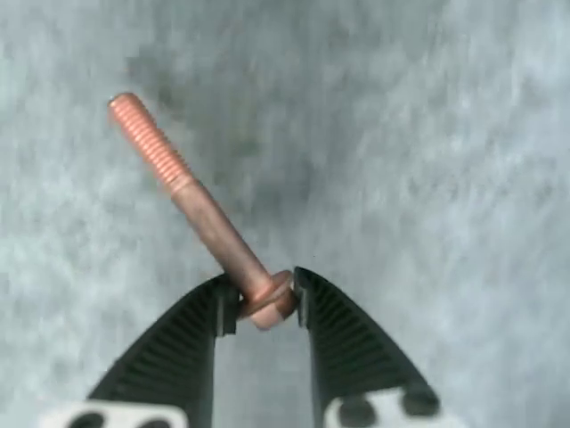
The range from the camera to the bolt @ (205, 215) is 11 cm.
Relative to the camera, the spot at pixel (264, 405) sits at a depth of 18 cm.
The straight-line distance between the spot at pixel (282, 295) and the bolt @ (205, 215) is 3 cm.
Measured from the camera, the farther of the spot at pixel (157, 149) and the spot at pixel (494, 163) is the spot at pixel (494, 163).
